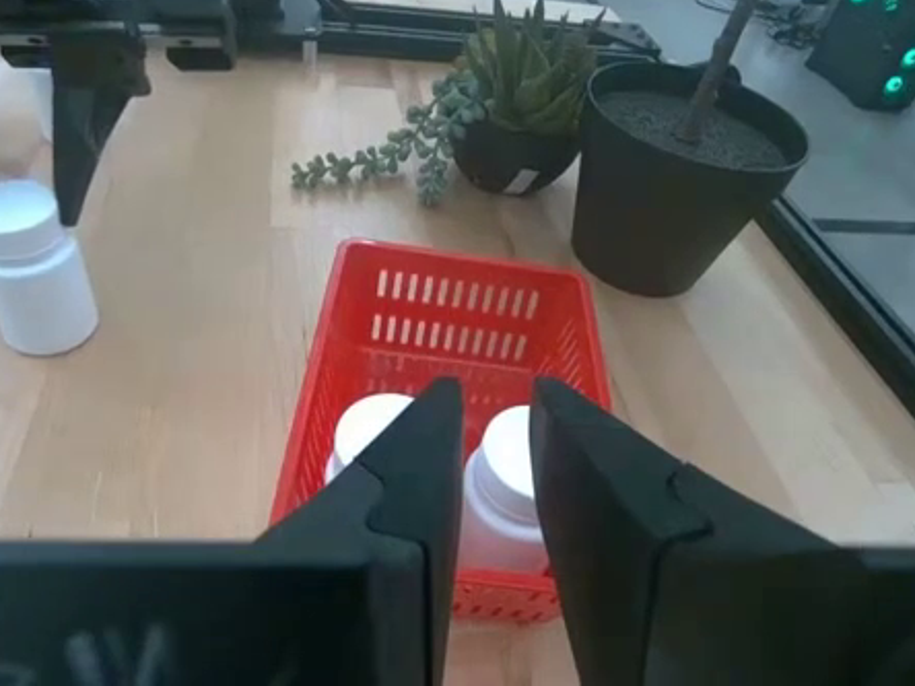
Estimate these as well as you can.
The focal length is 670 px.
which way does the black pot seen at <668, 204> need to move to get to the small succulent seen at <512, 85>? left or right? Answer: left
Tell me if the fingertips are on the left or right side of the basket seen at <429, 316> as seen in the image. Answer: right
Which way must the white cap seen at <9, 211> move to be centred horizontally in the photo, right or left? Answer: right
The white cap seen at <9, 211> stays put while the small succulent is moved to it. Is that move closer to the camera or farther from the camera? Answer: closer
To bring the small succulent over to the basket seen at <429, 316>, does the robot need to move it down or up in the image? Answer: down
